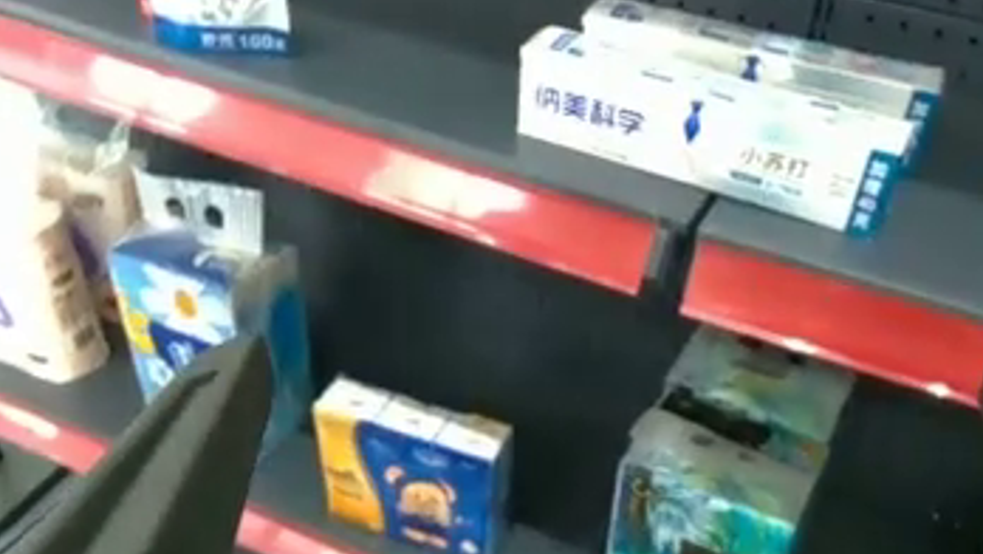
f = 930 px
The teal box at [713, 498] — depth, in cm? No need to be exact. Roughly 65 centimeters from the viewpoint.
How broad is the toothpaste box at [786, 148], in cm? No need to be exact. Approximately 6 centimeters.
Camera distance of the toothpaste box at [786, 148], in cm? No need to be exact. Looks like 50 centimeters.
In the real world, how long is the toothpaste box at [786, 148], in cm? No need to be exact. That's around 22 centimeters.
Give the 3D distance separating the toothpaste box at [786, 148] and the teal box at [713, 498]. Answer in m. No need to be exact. Best guess: 0.25 meters.
